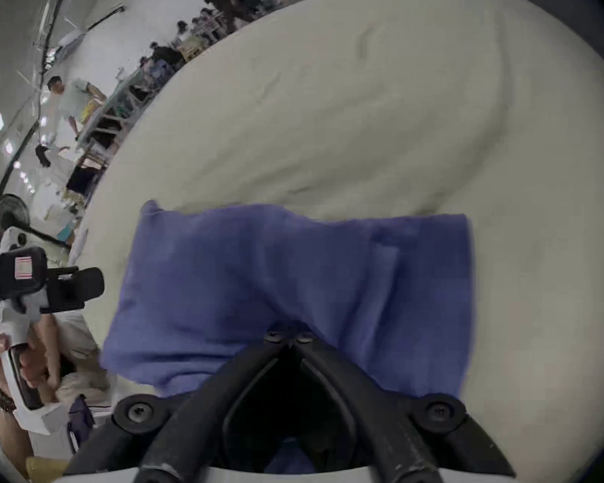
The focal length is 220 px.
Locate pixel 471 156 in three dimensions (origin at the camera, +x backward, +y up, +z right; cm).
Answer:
(-11.2, 5.5, 11.7)

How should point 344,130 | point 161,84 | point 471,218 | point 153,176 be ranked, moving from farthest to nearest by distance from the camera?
point 161,84 > point 153,176 > point 344,130 > point 471,218

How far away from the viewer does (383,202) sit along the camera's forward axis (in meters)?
0.130

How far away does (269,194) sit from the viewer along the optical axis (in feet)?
0.566

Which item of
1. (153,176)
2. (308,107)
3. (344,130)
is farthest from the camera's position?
(153,176)

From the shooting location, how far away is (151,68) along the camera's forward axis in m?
3.555

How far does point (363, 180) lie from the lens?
0.142 meters

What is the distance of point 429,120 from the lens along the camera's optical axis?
134 millimetres

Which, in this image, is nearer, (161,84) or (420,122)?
(420,122)

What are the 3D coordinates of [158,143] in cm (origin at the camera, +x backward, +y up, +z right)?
(-38.9, 22.2, -32.6)

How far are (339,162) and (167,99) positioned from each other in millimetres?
896

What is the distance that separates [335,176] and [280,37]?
19.26 inches

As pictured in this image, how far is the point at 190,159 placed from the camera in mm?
268

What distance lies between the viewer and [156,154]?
364mm

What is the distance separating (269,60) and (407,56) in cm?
26.1

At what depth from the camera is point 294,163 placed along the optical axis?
17.4 centimetres

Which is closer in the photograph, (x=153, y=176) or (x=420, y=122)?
(x=420, y=122)

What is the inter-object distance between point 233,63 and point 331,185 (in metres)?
0.524

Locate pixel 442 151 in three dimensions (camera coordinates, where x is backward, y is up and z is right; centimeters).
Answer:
(-12.2, 6.0, 9.9)

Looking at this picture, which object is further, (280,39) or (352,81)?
(280,39)

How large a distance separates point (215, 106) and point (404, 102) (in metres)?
0.315

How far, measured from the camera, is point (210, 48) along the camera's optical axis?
84.8 cm

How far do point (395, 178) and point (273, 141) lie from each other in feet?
0.411
